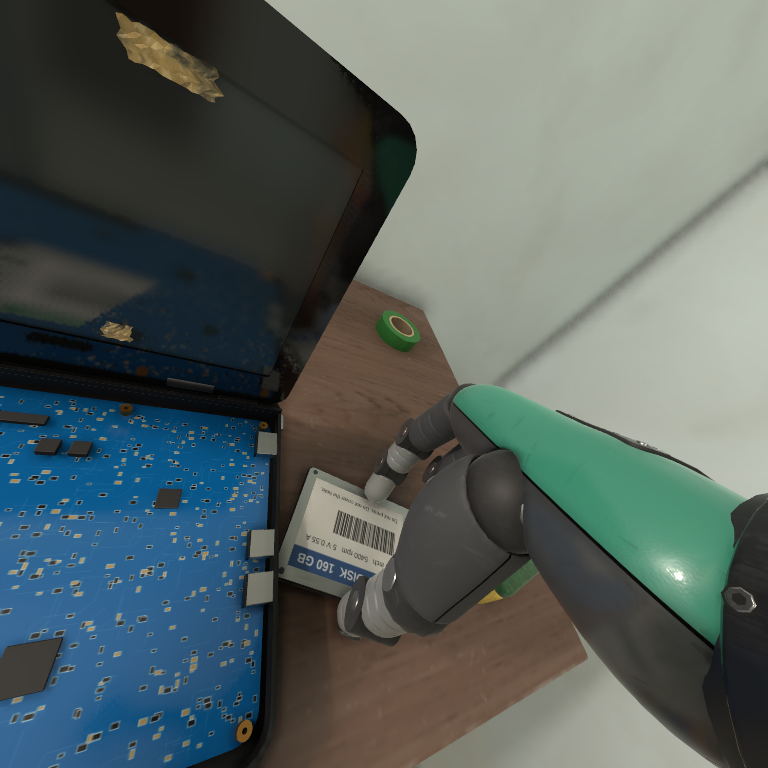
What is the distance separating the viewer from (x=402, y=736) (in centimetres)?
15.1

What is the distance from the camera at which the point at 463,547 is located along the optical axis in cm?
8.9

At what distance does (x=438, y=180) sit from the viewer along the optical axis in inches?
15.28

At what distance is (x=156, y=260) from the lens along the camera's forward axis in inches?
4.89

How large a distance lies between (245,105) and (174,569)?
18.6 centimetres

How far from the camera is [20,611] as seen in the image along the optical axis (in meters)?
0.107

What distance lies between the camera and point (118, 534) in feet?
0.437

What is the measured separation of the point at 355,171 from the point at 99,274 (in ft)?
0.375

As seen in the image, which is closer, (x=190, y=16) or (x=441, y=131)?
(x=190, y=16)

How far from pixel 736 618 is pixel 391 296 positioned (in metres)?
0.496

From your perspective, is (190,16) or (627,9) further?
(627,9)

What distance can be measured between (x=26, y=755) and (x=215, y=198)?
191mm

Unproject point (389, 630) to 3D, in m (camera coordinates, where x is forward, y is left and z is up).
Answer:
(0.123, -0.002, -0.102)

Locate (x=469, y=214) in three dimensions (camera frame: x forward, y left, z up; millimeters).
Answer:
(431, -124, 246)

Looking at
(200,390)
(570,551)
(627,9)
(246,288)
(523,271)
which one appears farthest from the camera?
(523,271)

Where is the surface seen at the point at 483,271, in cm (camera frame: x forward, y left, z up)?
(51.1, -17.1, 19.4)

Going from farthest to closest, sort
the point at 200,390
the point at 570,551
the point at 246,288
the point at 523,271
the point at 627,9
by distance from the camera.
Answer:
the point at 523,271 > the point at 627,9 > the point at 200,390 > the point at 246,288 > the point at 570,551

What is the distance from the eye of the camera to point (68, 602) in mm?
114

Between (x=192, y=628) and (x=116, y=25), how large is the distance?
0.205 metres

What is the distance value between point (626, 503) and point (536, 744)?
2.802 feet

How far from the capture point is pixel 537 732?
22.05 inches

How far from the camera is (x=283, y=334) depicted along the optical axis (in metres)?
0.166

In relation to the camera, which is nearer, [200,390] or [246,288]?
[246,288]
